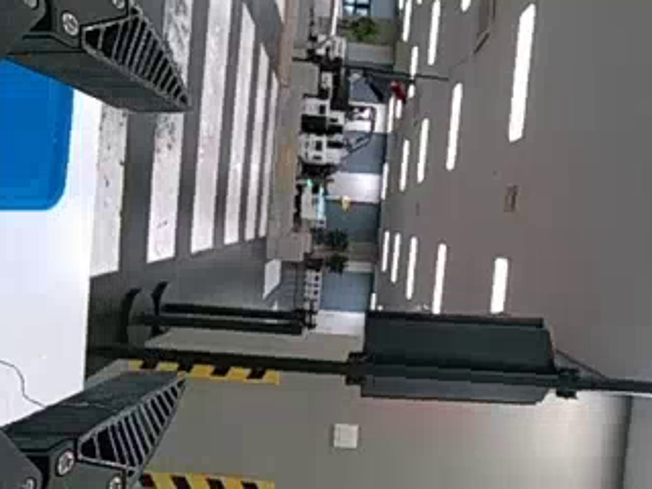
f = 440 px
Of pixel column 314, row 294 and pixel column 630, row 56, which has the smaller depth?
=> pixel column 630, row 56
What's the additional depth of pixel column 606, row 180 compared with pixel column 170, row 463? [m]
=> ~0.41 metres
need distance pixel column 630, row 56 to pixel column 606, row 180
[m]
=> ~0.74 metres
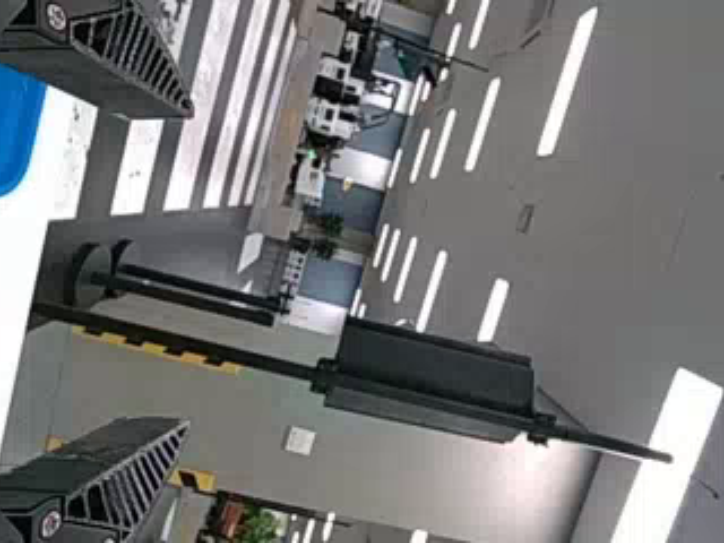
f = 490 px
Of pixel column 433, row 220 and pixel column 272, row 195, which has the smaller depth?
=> pixel column 272, row 195
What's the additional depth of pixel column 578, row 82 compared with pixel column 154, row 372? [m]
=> ~1.68 metres
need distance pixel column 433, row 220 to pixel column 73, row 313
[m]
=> ~6.46 metres
